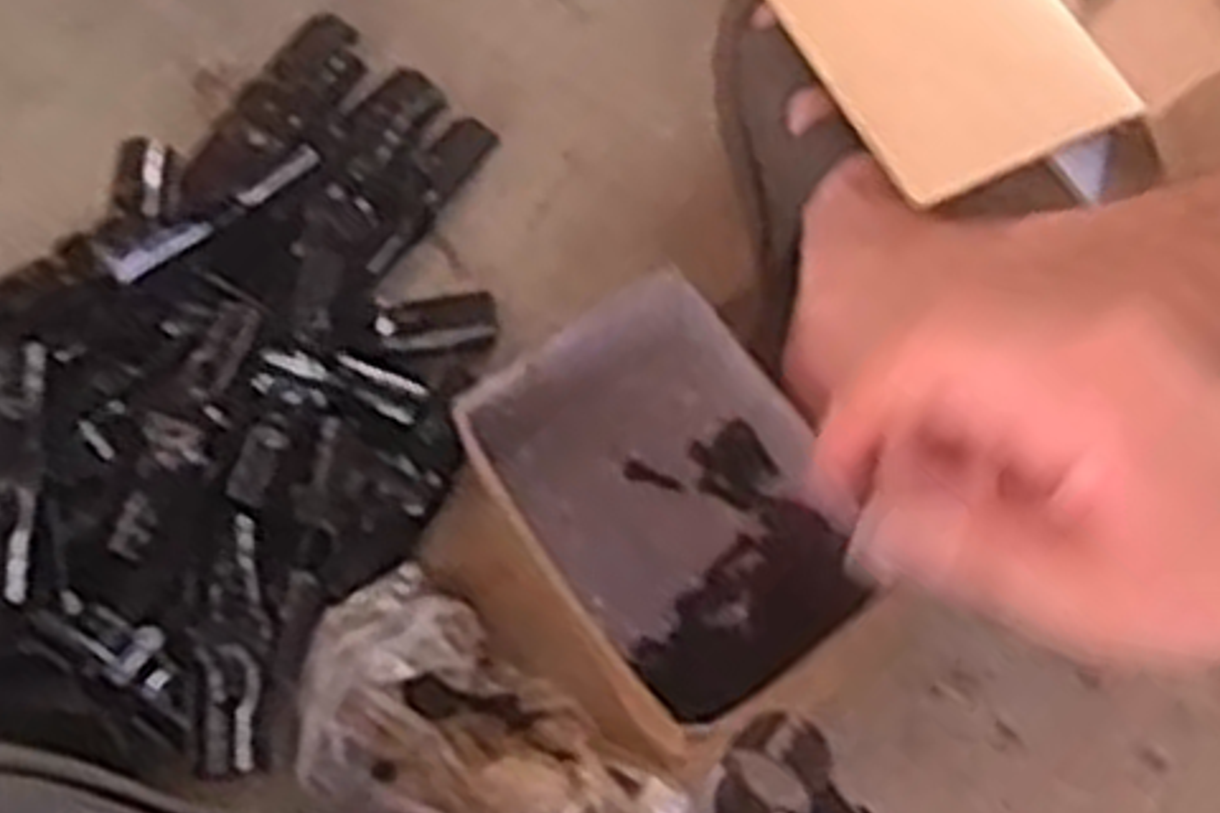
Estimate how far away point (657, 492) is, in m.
0.791
